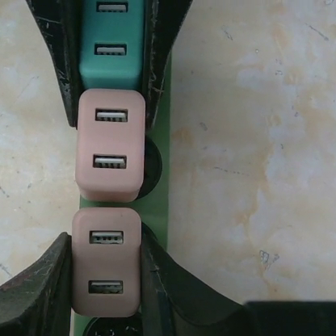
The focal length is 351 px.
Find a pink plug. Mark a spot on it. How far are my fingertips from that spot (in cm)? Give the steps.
Where the fingertips would meet: pixel (110, 244), depth ≈ 14.9 cm
Pink plug: pixel (106, 261), depth ≈ 12.6 cm
Ahead = object depth − fingertip depth = 12.6 − 14.9 = -2.3 cm
Right of the fingertips ≈ -0.1 cm
Down from the fingertips ≈ 0.3 cm
Distance = √(ahead² + right² + down²) = √((-2.3)² + (-0.1)² + 0.3²) = 2.3 cm
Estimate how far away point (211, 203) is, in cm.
21.0
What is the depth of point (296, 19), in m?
0.219
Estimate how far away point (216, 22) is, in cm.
21.9
